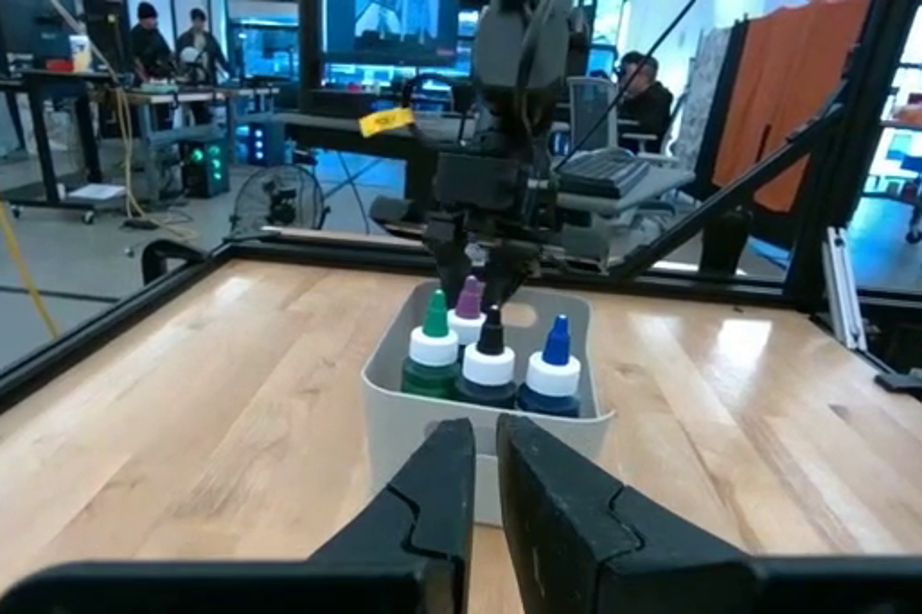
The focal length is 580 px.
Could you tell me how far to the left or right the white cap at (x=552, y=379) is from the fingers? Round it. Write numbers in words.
right: six centimetres

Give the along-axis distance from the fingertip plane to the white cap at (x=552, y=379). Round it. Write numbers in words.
eighteen centimetres

